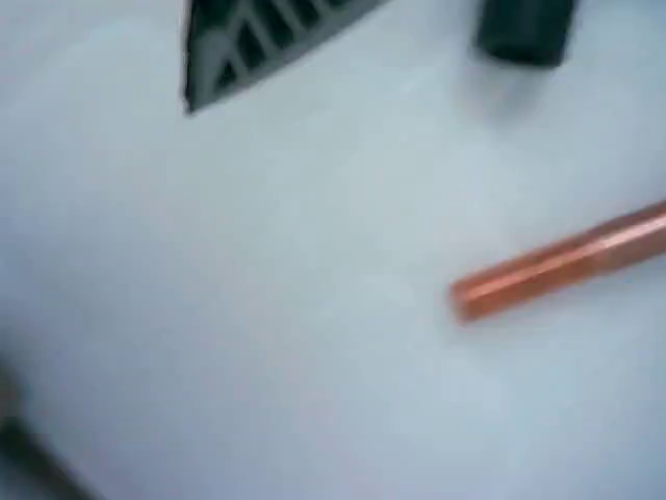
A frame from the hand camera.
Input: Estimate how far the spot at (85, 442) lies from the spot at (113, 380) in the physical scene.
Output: 1.1 inches.
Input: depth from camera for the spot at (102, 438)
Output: 8.2 inches.
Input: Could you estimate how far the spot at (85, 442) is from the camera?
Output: 8.2 inches.
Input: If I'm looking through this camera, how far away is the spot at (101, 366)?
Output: 8.3 inches.
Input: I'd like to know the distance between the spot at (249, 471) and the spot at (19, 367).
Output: 4.4 inches.
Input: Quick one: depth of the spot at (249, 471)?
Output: 8.3 inches.
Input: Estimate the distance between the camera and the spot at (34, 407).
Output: 8.2 inches.
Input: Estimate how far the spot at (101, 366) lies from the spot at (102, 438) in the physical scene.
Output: 1.2 inches.
